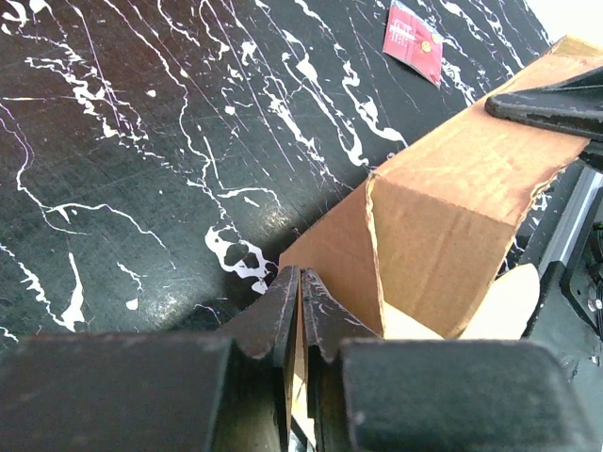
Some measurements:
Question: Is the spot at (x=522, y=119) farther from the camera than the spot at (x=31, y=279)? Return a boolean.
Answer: false

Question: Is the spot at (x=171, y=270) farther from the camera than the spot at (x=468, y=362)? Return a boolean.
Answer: true

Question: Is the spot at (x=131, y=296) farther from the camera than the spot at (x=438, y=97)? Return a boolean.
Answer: false

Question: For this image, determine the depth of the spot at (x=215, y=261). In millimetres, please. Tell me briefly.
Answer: Somewhere near 213 mm.

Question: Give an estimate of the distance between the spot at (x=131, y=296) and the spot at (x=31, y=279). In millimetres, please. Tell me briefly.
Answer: About 44 mm, straight-line.

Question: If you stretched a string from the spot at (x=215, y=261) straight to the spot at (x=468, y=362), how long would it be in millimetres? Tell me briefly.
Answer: Best guess: 192 mm.

